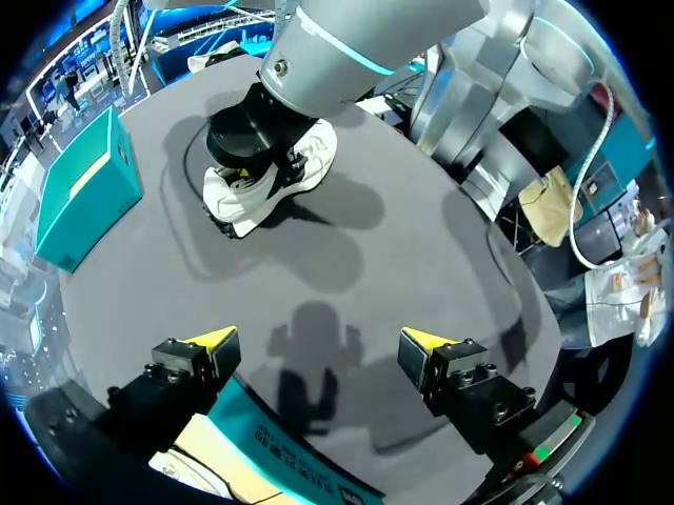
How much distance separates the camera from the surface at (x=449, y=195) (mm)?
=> About 450 millimeters
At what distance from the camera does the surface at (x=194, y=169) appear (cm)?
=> About 39.1 centimeters
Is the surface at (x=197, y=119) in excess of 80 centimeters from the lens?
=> No
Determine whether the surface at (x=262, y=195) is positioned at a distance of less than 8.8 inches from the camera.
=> No
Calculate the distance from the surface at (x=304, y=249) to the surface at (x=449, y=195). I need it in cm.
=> About 35.1 centimeters
